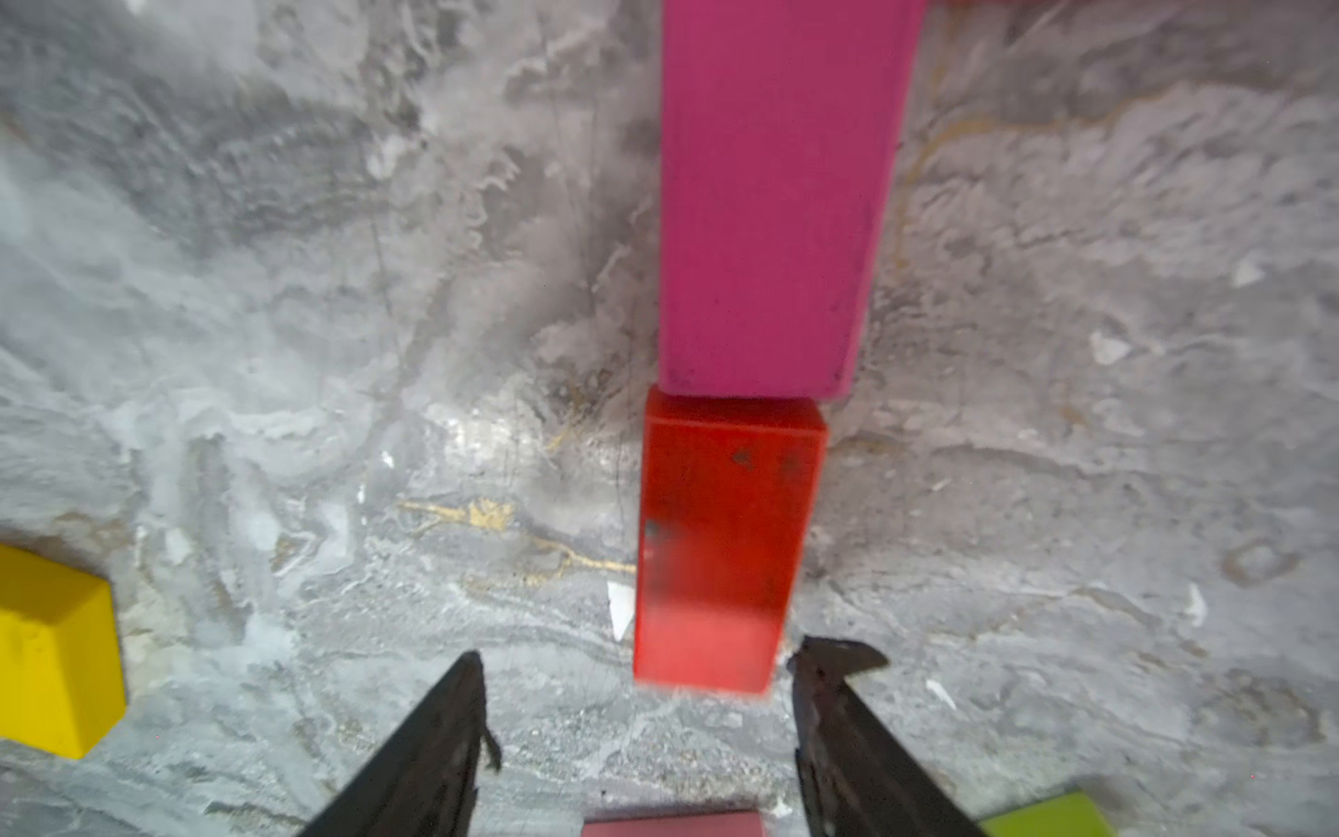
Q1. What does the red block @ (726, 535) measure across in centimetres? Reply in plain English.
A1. 2.8 cm wide.

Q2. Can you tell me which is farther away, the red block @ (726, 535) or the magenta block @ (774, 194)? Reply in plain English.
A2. I think the red block.

